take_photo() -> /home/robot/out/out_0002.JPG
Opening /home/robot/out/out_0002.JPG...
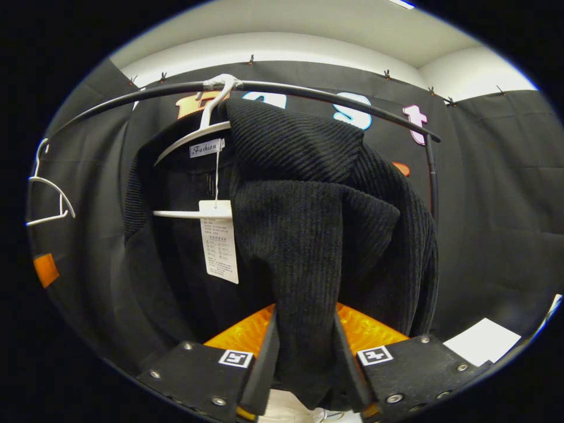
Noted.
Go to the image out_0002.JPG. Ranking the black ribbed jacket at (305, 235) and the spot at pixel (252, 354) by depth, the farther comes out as the black ribbed jacket at (305, 235).
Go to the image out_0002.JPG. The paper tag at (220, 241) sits one hundred ninety-two millimetres from the camera.
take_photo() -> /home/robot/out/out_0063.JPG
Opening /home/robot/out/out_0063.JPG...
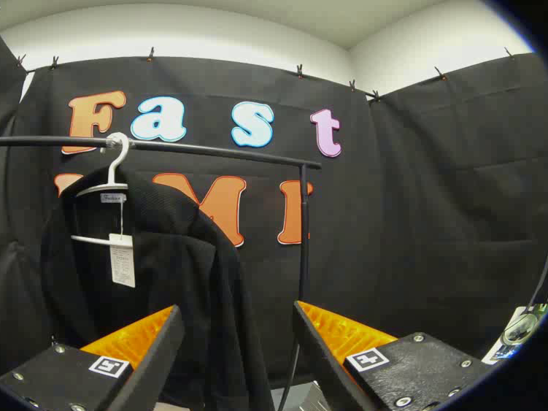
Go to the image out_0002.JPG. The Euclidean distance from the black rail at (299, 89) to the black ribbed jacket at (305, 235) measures two hundred forty-one millimetres.
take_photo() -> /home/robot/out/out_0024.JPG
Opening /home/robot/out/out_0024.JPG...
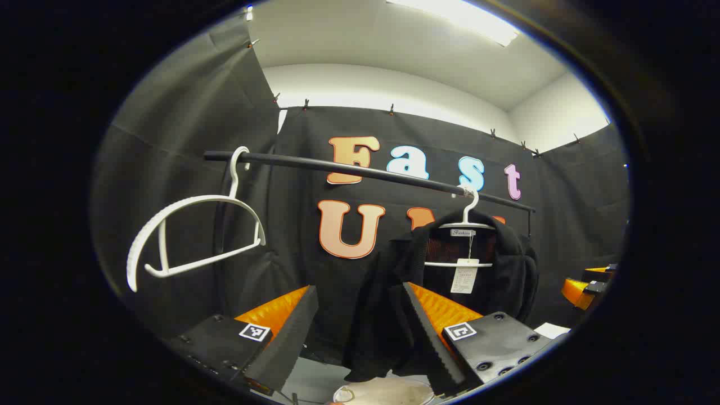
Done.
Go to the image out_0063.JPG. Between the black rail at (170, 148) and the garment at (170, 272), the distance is two hundred fifty-five millimetres.
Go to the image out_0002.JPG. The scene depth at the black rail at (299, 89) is two hundred sixteen millimetres.
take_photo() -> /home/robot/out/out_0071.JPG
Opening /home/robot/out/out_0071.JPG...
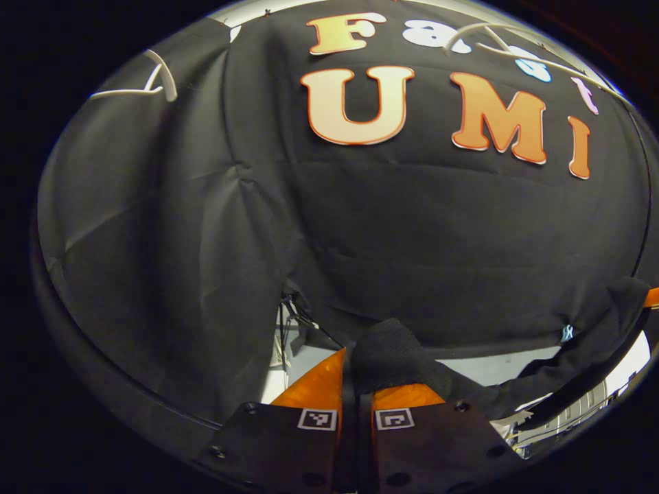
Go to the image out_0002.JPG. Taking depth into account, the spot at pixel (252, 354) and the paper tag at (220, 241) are one hundred forty-five millimetres apart.
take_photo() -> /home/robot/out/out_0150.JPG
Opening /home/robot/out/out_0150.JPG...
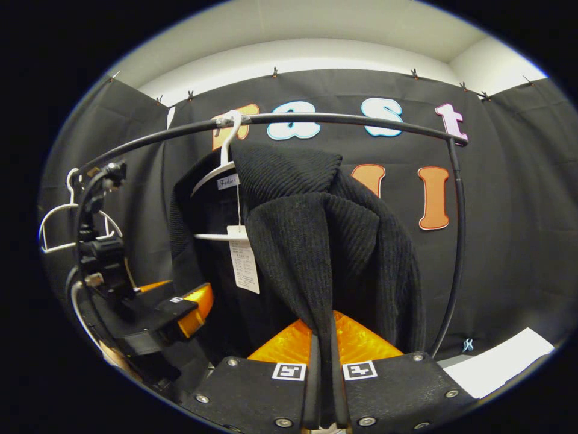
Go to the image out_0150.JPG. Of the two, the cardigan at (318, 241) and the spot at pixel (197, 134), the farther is the spot at pixel (197, 134).
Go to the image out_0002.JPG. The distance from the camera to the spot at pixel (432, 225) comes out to one hundred millimetres.
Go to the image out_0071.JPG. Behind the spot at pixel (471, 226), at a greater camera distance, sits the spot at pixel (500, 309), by one hundred sixteen millimetres.
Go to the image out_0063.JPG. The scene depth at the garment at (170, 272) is two hundred seventy-two millimetres.
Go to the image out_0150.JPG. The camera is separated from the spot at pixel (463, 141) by two hundred sixty-eight millimetres.
